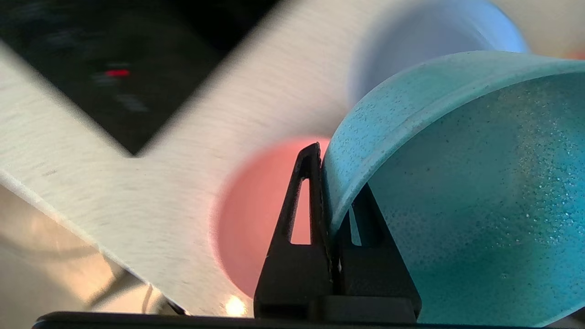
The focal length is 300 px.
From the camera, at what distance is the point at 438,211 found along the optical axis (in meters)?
0.177

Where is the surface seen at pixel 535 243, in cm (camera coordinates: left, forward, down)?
(-13.3, 16.2, 4.2)

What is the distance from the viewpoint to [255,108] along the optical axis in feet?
1.056

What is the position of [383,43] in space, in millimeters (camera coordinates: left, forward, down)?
(-99, 326, -137)

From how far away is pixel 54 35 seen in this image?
28.0 centimetres

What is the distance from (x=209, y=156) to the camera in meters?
0.326

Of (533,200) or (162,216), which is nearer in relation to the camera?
(533,200)

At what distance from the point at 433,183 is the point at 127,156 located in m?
0.296

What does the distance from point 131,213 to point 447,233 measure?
12.22 inches

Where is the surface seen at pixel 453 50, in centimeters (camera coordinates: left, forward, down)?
(-18.1, 33.6, -13.4)

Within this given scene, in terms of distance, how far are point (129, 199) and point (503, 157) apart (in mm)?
339

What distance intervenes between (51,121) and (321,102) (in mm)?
280

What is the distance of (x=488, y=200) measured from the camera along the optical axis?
17.2 cm

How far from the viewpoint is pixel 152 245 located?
1.102 ft

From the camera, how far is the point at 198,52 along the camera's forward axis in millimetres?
302

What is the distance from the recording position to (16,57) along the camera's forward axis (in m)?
0.281

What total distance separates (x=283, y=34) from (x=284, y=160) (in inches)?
5.23

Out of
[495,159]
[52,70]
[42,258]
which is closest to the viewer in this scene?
[495,159]

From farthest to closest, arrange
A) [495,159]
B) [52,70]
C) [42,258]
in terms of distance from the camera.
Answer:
[42,258] → [52,70] → [495,159]

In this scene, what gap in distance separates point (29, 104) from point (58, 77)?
1.61 inches

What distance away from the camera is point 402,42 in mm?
328

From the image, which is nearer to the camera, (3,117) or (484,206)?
(484,206)

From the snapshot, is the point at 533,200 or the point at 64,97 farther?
the point at 64,97
